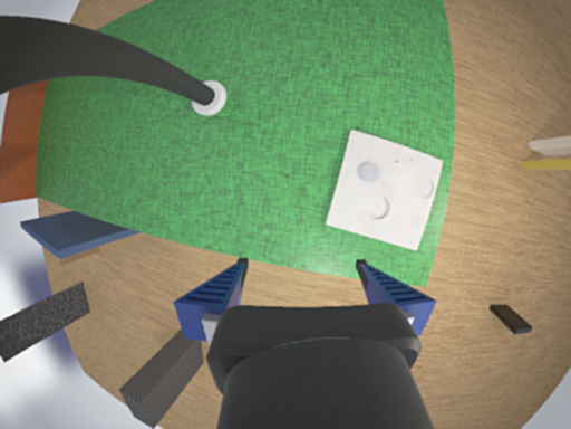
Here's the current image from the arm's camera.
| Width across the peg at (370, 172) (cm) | 4 |
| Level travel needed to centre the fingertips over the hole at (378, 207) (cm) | 12 |
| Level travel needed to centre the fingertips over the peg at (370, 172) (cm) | 13 |
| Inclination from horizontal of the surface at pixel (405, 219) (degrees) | 0 |
